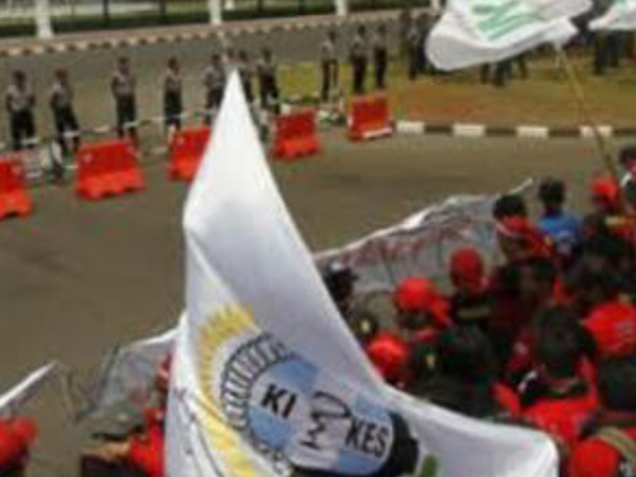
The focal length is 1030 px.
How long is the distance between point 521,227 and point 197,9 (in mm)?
46362

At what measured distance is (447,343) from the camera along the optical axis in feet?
13.0

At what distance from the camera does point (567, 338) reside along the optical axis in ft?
12.3

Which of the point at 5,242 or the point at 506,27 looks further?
the point at 5,242

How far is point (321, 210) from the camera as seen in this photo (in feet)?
42.2

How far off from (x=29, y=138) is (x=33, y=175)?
95 cm

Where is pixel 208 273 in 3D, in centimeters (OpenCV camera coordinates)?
(-32, 10, 294)

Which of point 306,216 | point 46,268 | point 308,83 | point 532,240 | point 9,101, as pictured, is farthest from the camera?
point 308,83

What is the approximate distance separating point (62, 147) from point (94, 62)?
16610mm

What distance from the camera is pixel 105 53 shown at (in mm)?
33230

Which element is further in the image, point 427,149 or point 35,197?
point 427,149

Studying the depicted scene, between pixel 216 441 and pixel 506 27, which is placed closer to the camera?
pixel 216 441

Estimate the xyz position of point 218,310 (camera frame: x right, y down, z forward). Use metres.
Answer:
(-0.29, 0.21, 2.94)

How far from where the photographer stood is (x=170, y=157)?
15372 mm

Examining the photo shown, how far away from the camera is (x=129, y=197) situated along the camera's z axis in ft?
44.7

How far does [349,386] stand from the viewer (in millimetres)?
2731

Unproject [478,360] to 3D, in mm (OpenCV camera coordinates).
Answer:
(593, 457, 3899)

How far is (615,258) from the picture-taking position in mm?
5748

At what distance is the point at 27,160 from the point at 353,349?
1305cm

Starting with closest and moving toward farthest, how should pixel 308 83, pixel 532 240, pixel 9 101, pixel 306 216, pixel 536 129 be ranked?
pixel 532 240 → pixel 306 216 → pixel 9 101 → pixel 536 129 → pixel 308 83

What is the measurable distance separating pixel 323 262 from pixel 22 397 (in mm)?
2801

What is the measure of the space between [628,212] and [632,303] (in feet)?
5.07

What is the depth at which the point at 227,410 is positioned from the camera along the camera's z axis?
9.65 ft
